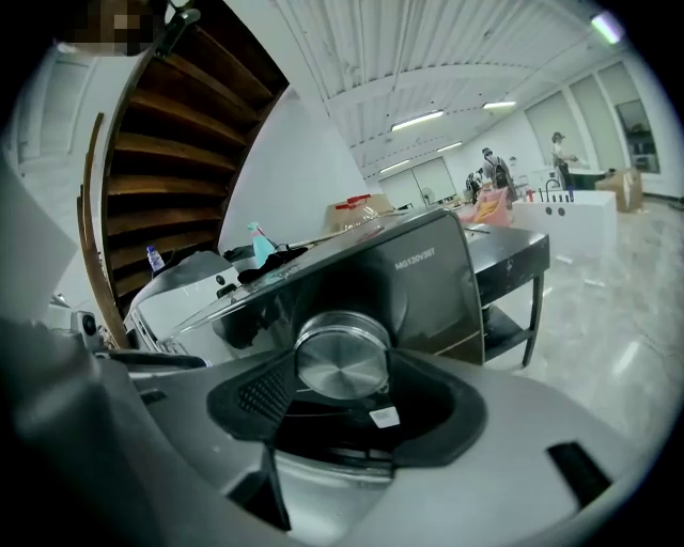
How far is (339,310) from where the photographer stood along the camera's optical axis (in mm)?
101

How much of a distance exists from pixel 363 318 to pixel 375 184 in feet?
20.23

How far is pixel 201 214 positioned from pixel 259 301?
1869mm

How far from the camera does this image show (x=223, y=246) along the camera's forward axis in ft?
5.45

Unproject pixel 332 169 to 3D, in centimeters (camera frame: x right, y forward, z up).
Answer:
(-8.5, 143.1, 98.9)

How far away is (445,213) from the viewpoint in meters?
0.09

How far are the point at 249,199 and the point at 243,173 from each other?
11.28 inches

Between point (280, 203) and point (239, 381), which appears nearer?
point (239, 381)

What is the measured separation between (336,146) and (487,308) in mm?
2109

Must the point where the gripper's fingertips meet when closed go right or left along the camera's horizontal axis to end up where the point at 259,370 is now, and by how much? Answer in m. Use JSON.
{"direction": "left", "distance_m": 0.030}

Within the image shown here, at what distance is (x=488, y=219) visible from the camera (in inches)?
65.88

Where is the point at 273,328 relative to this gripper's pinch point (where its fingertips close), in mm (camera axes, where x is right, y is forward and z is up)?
(-44, 3, 10)

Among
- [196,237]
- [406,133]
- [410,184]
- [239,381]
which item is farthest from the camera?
[410,184]

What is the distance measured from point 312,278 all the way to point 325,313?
0.02m

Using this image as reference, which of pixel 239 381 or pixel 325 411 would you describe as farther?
pixel 325 411

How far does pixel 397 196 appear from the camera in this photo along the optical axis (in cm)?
541.3

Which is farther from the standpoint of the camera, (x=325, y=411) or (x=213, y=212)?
(x=213, y=212)

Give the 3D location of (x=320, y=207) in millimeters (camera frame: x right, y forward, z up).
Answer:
(-209, 1502, 605)

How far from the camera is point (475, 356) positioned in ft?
0.33

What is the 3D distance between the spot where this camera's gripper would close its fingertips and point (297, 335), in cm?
2.5

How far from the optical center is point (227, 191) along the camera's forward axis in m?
1.42

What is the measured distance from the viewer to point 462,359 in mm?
102

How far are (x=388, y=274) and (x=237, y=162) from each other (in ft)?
6.48

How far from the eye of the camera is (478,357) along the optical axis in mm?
101

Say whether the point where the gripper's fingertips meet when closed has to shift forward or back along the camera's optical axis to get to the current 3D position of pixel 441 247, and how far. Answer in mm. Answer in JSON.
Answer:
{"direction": "back", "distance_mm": 18}

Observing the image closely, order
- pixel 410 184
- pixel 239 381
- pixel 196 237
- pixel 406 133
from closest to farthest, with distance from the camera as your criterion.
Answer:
1. pixel 239 381
2. pixel 196 237
3. pixel 406 133
4. pixel 410 184

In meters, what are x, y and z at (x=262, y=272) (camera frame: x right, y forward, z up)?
(-0.257, 0.492, -0.010)
